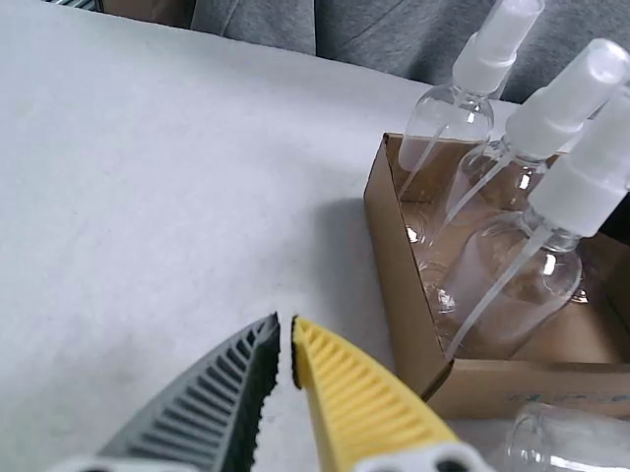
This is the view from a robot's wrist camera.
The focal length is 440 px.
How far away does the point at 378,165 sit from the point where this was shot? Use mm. Close to 274mm.
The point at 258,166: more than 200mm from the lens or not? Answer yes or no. Yes
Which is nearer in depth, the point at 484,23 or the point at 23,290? The point at 484,23 sits closer.
